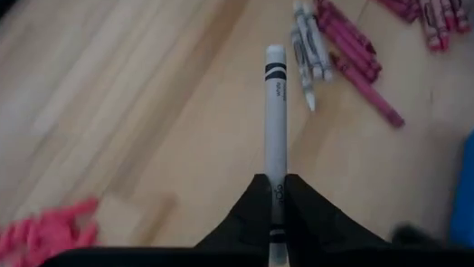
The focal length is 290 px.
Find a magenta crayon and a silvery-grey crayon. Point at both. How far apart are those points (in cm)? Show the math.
Magenta crayon: at (350, 72), depth ≈ 26.8 cm
Silvery-grey crayon: at (276, 68), depth ≈ 11.2 cm
Difference across the image ≈ 8.9 cm
Depth difference = 26.8 − 11.2 = 15.6 cm
Total distance = √(difference across the image² + depth difference²) = √(8.9² + 15.6²) = 18.0 cm
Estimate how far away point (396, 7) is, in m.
0.28
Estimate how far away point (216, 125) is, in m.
0.27
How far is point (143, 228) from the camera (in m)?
0.25
